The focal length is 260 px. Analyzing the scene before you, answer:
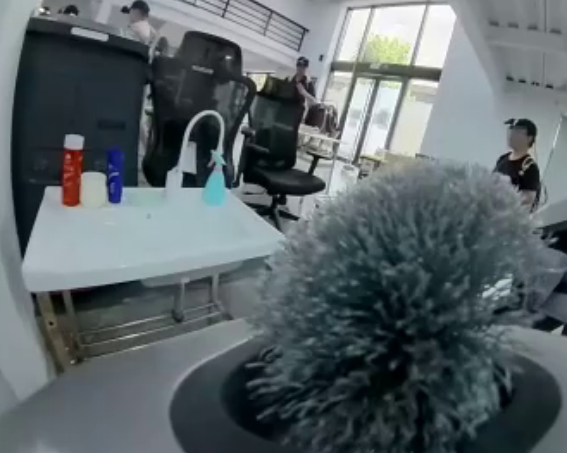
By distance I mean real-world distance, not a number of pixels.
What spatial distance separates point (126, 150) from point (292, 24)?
22.184ft

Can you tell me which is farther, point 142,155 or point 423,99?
point 423,99

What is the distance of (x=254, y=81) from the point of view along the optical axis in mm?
1174

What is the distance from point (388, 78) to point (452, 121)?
1.835 metres

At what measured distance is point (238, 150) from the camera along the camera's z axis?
1.640 meters

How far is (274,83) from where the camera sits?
1.898m

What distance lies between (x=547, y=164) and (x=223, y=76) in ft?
17.160

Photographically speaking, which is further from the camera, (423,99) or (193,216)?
(423,99)

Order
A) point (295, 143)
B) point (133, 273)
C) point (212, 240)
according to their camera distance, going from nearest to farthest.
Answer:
point (133, 273)
point (212, 240)
point (295, 143)

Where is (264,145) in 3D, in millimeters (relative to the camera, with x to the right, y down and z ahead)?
(-162, -612, 1982)

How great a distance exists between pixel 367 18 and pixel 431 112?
3128 mm

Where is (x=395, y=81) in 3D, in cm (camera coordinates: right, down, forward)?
(229.0, -313.7, 468.0)

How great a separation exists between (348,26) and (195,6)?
12.139 feet

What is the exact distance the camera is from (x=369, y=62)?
505.1 centimetres

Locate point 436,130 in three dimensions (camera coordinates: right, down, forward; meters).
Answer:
(2.873, -1.827, 4.134)

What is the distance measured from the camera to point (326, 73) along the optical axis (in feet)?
19.303

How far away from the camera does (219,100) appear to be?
1.171m

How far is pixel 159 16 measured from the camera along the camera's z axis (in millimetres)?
4371

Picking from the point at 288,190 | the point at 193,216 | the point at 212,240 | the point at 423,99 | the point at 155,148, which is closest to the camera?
the point at 212,240

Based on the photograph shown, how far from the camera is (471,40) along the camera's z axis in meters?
2.023

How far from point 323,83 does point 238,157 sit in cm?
553.4

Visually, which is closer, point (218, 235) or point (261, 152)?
point (218, 235)

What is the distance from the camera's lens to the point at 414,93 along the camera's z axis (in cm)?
444.1
